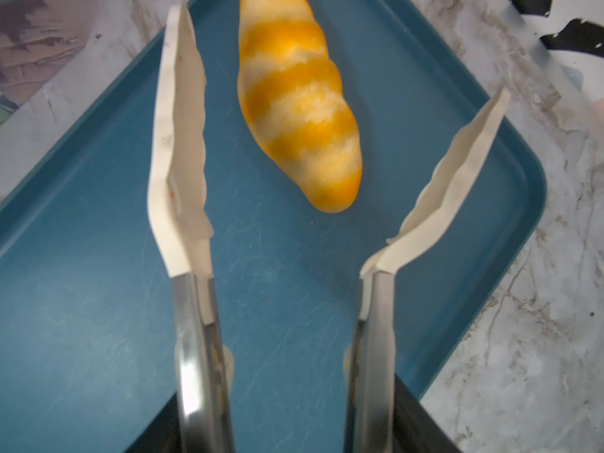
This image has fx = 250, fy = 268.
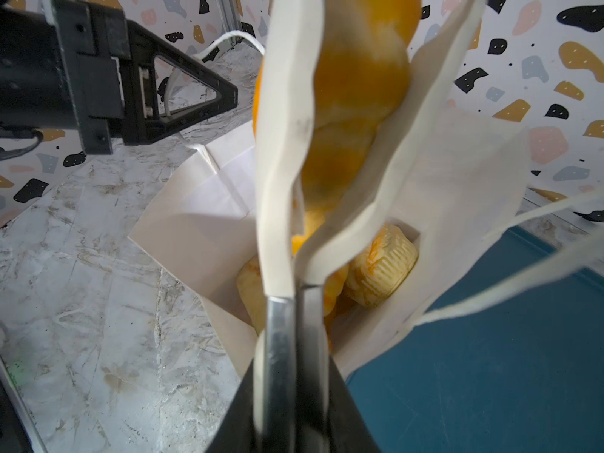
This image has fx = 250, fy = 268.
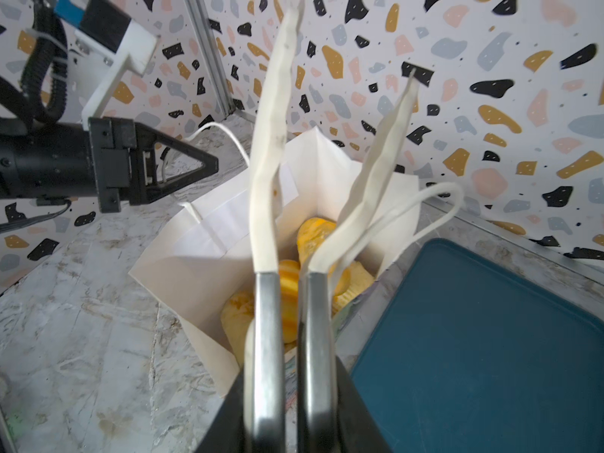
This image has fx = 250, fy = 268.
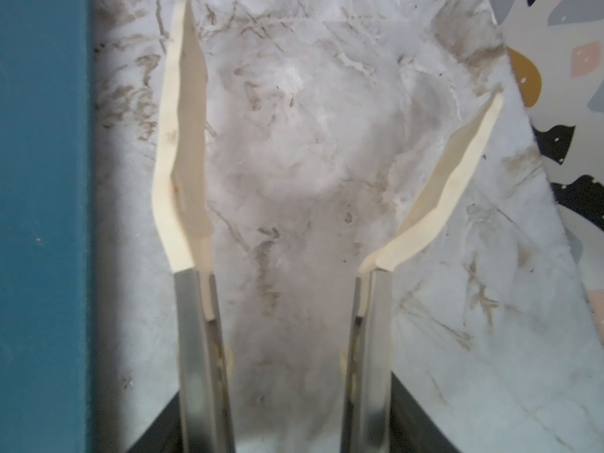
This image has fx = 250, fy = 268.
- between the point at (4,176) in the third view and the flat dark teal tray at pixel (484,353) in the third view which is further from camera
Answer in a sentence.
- It would be the flat dark teal tray at pixel (484,353) in the third view.
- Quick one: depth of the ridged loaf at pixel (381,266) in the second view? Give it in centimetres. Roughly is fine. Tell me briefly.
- Depth: 21 cm.
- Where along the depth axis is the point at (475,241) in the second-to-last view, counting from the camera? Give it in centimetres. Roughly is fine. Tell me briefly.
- Close to 47 cm.
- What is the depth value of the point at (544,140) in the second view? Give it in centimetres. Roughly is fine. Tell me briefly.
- 40 cm from the camera.
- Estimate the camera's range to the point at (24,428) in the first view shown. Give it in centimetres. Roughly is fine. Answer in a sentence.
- I'd estimate 14 cm.
